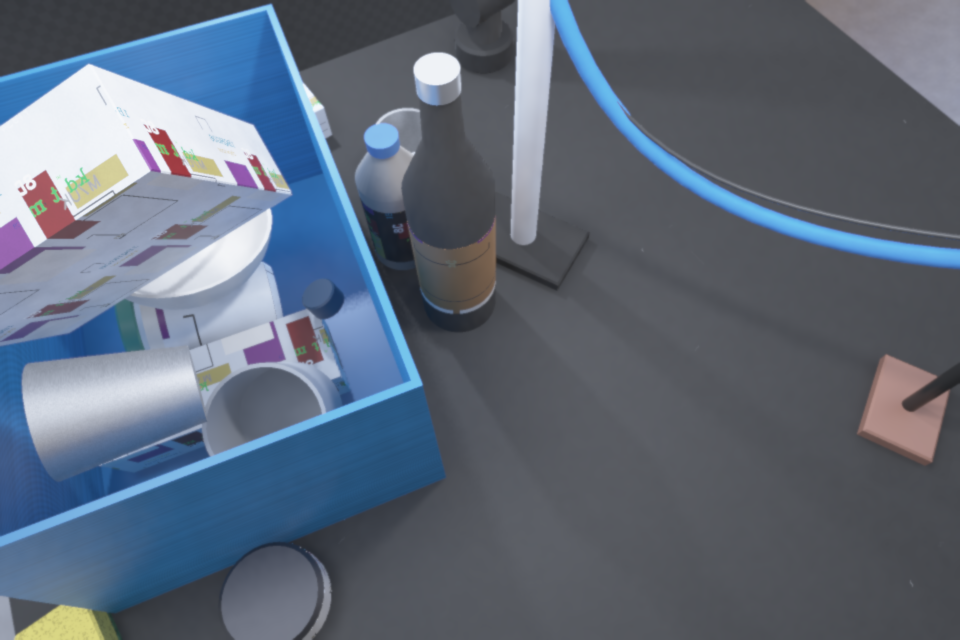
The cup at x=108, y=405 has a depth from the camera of 40.9 cm.
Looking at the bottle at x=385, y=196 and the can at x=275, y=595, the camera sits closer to the can.
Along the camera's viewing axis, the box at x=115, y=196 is 31.8 cm out.
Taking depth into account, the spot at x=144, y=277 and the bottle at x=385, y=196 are 21.9 cm apart.
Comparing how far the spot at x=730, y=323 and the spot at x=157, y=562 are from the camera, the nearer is the spot at x=157, y=562.
